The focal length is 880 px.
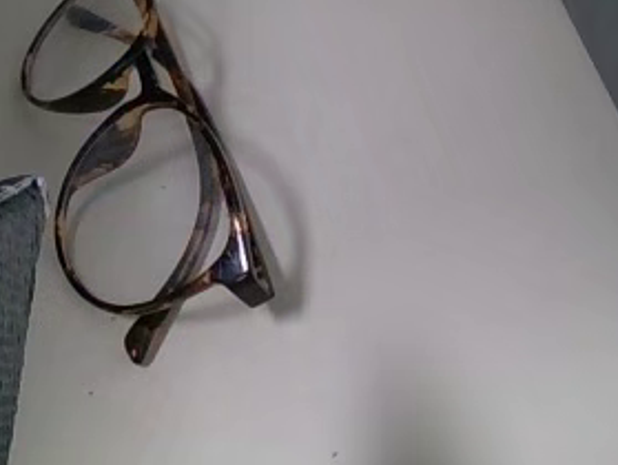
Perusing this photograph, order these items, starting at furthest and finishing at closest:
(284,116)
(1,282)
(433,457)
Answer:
1. (284,116)
2. (433,457)
3. (1,282)

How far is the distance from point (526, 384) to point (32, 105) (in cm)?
15.2

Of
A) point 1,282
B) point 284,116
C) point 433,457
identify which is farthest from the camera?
point 284,116

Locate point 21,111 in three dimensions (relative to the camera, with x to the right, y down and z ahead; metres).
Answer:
(-0.082, -0.035, 0.243)

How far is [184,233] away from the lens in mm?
217

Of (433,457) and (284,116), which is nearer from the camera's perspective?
(433,457)

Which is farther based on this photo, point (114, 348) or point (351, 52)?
point (351, 52)

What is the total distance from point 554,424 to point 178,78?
132 millimetres

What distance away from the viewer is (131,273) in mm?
209

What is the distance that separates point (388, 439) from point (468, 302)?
0.129 feet

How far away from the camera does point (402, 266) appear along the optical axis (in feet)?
0.694

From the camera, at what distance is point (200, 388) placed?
7.51 inches

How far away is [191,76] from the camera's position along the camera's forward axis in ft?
0.828

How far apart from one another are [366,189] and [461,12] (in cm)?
8.1

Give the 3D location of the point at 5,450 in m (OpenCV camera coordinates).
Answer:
(-0.029, 0.021, 0.085)

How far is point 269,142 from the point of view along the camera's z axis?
0.236m

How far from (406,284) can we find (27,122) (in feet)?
0.376

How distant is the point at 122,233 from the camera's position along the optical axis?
217 mm

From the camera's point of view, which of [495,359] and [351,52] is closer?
[495,359]

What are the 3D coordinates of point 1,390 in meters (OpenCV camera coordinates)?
(-0.029, 0.015, 0.084)

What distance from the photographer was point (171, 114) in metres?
0.242

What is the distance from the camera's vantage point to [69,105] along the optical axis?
0.743 ft
